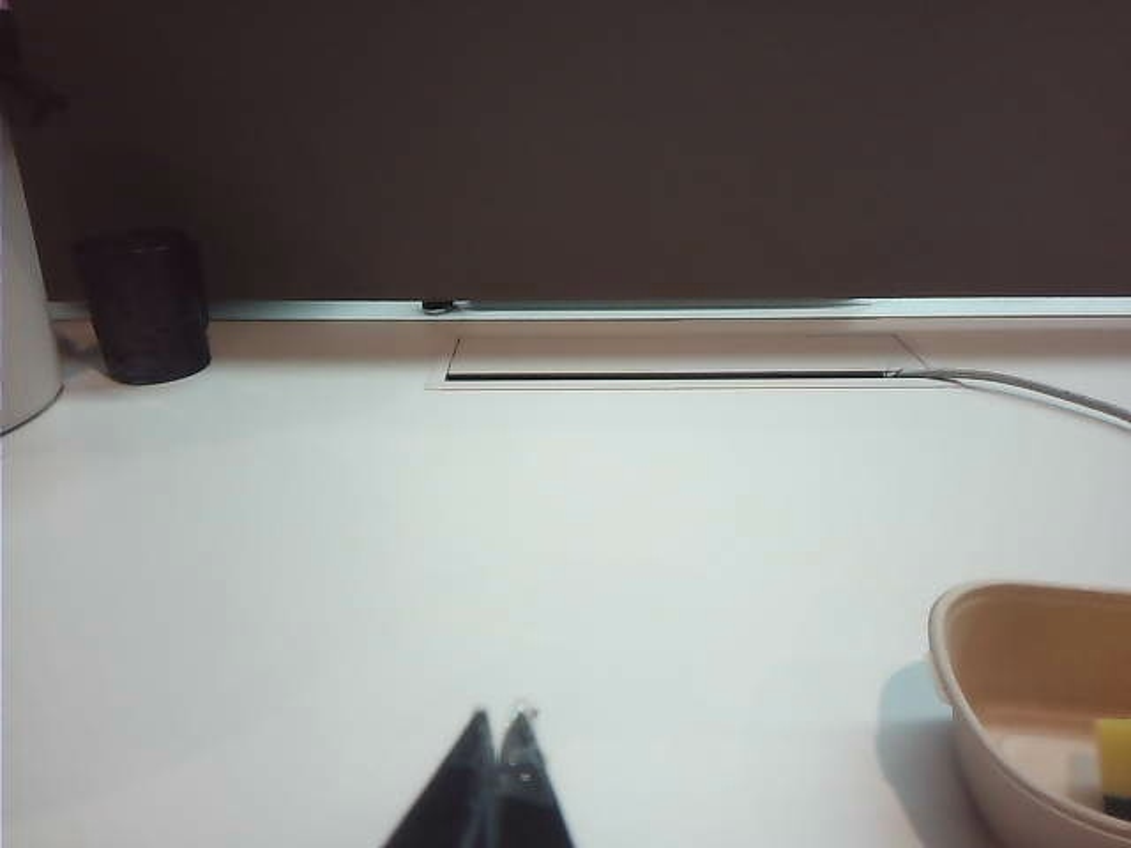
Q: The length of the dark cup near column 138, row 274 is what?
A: It's about 109 millimeters long.
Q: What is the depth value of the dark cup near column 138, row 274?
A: About 563 millimeters from the camera.
